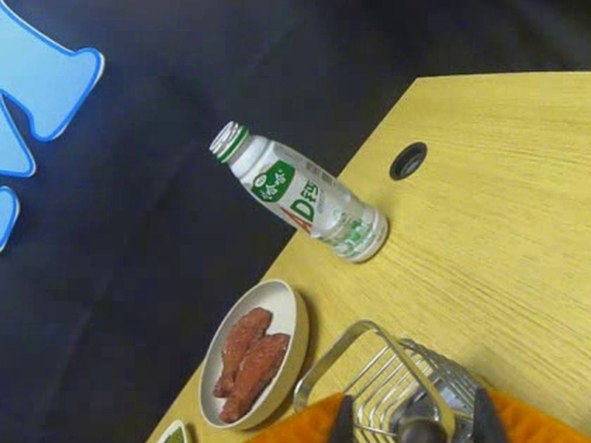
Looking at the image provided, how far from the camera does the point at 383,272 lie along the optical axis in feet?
1.38

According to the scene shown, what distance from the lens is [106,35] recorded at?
21.37 inches

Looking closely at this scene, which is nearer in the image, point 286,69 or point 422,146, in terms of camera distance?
point 422,146

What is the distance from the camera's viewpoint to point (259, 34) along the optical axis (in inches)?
23.18

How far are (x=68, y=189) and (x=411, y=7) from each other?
1.890 ft

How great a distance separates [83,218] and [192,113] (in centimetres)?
22.2

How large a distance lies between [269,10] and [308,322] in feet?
1.54

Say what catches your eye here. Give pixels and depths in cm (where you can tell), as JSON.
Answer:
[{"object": "wire basket", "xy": [405, 418]}, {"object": "small white bottle", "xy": [300, 193], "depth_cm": 40.8}, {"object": "oval plate", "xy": [255, 355], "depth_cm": 48.1}]

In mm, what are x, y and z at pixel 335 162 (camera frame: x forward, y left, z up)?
(659, -56, 97)

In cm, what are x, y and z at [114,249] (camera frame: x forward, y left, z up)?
(61.7, 25.9, -4.4)

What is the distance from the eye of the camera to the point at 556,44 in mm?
568

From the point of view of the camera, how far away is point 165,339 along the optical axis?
66.1cm

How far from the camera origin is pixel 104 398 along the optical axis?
655 millimetres

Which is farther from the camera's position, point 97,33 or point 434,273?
point 97,33

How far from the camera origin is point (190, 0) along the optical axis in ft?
1.82

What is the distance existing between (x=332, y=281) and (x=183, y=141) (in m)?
0.30

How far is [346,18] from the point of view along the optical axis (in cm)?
60.4

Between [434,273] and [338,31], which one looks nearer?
[434,273]
